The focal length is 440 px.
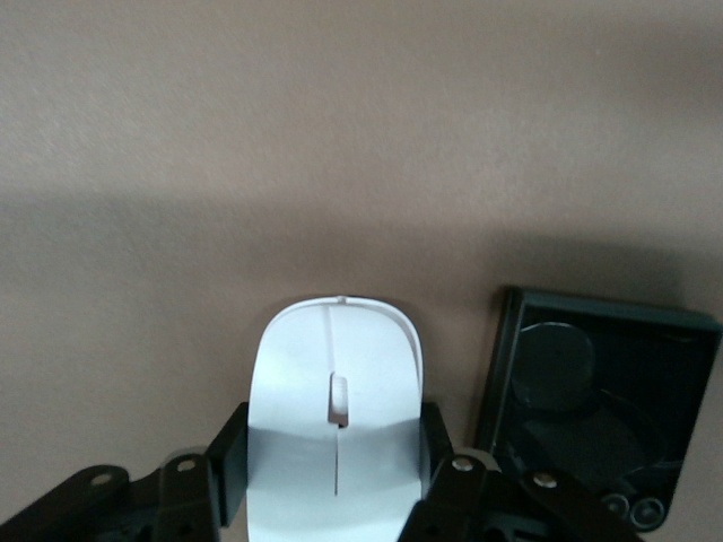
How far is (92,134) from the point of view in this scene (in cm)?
13.9

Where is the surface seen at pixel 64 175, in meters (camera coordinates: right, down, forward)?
(-0.097, -0.032, 0.140)

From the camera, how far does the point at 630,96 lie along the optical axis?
0.145m

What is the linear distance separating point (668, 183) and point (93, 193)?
193 millimetres

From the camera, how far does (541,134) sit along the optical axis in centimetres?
14.5

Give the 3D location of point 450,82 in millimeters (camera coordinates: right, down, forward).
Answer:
(28, -63, 141)

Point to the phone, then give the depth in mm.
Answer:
[593, 412], 144 mm

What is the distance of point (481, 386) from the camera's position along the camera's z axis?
0.158 metres

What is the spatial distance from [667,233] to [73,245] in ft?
0.665

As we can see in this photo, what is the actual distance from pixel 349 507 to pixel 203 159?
0.122m

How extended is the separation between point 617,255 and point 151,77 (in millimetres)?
166

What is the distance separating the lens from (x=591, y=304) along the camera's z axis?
0.459 ft

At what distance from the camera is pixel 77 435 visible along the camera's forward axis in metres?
0.154

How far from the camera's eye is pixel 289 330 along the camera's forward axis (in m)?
0.141

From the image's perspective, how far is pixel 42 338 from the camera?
0.148m

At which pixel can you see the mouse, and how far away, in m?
(336, 412), 0.140 m
